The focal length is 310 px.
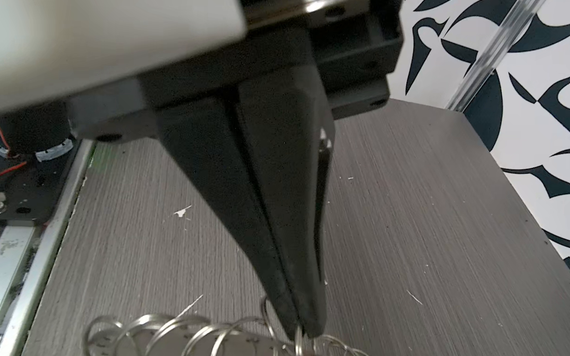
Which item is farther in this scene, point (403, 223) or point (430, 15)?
point (430, 15)

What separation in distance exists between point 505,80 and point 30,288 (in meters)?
0.857

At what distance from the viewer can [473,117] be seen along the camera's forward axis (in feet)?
2.405

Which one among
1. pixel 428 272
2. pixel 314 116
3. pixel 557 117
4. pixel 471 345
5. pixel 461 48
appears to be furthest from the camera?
pixel 461 48

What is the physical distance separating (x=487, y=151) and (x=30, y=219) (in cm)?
75.7

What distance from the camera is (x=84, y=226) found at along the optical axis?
0.333 metres

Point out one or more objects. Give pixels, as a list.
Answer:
- keyring (301,347)

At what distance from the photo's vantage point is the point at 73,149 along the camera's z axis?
38.0 cm

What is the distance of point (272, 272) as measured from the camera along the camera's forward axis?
9.7cm

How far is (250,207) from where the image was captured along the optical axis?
91 millimetres

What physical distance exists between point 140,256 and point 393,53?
1.004ft

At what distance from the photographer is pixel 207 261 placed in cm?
33.5

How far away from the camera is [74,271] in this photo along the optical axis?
30.2cm

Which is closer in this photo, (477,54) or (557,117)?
(557,117)

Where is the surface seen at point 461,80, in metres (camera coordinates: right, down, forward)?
(0.441, -0.226, 0.745)

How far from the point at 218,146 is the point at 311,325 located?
6.1 cm

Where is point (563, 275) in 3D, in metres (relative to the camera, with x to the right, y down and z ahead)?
(0.453, 0.148, 0.448)

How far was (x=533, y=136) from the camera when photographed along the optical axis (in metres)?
0.584
